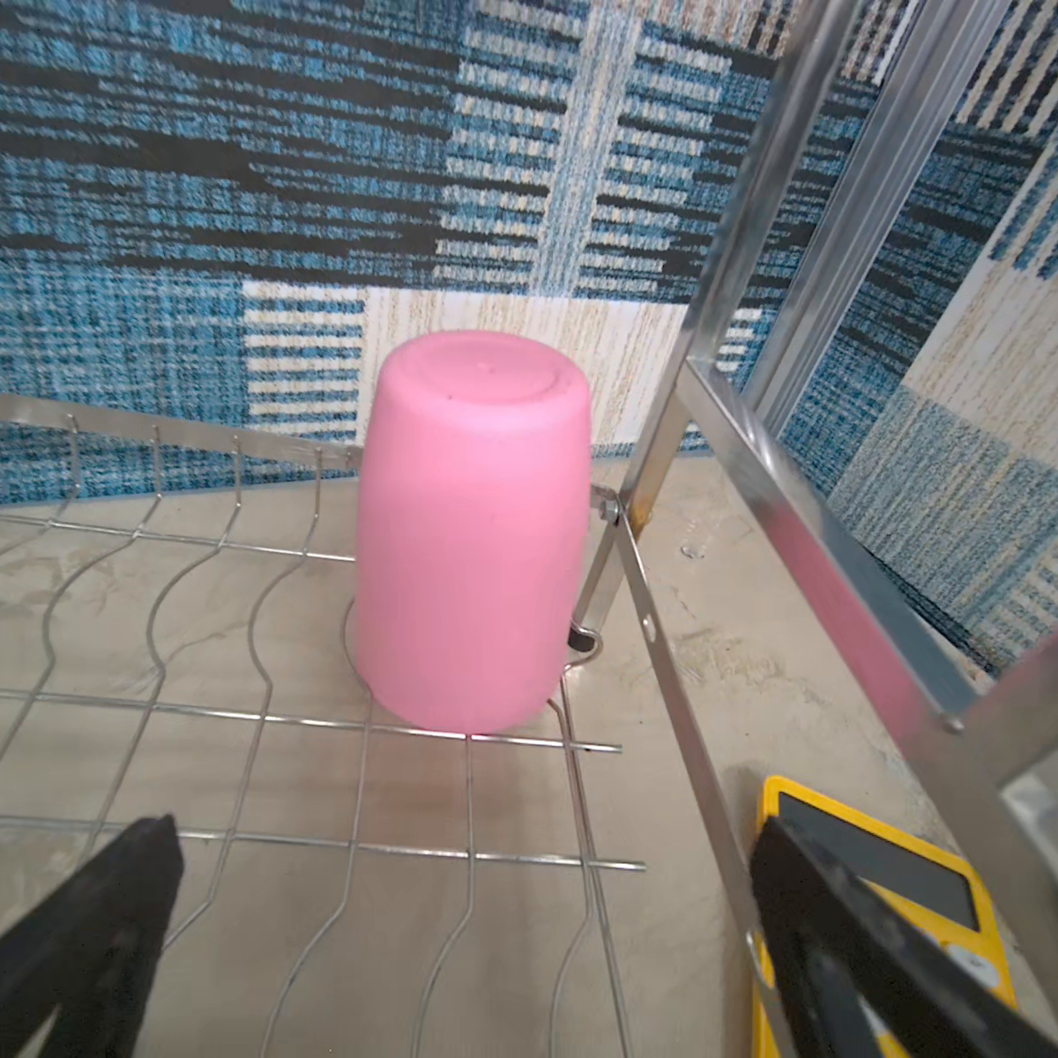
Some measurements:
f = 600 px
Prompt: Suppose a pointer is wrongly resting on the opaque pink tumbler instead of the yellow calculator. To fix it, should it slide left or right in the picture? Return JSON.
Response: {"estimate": "right"}

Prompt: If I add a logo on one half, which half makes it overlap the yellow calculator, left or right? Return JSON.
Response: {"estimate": "right"}

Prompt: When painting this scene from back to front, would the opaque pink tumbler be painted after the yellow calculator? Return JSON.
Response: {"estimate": "yes"}

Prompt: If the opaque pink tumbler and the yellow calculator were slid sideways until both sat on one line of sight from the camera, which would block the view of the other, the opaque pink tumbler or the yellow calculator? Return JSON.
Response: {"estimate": "the opaque pink tumbler"}

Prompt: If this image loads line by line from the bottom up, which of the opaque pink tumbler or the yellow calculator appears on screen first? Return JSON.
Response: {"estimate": "the yellow calculator"}

